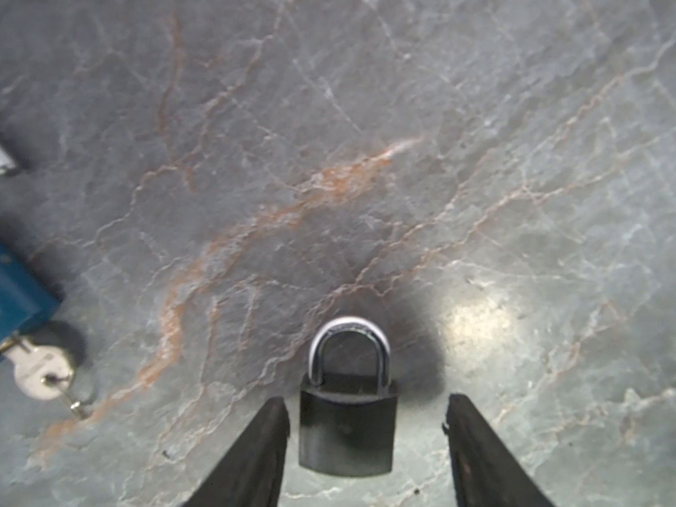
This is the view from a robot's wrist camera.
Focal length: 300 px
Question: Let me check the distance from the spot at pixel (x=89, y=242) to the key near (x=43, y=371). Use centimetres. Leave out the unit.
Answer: 4.3

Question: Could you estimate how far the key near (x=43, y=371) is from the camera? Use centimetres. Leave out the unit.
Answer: 10.8

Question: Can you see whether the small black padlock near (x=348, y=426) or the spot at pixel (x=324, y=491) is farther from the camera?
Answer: spot at pixel (x=324, y=491)

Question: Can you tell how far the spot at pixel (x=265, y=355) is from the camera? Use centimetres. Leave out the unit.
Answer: 10.8

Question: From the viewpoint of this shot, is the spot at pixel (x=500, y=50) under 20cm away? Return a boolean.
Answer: true

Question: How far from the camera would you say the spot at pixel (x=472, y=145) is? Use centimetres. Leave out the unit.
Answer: 8.6

